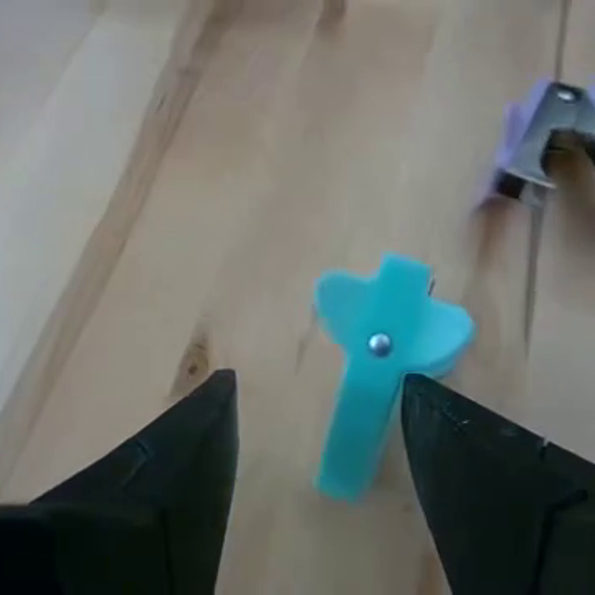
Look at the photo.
If the photo is rotated 90 degrees clockwise, which ends up farther right: the teal staple remover located at 402,333 or the purple staple remover located at 567,113?
Answer:
the purple staple remover
Would the purple staple remover located at 567,113 be cut away before the middle if you cropped the photo bit by bit from its left side?
Answer:
no
If an object at the centre and the teal staple remover located at 402,333 were listed from right to left, would the teal staple remover located at 402,333 be listed before or after the centre object?
Answer:
before
Sweeping the purple staple remover located at 567,113 closer to the teal staple remover located at 402,333: fingers go on which side of the purple staple remover located at 567,113, right or left, in the camera view?
Answer:
right
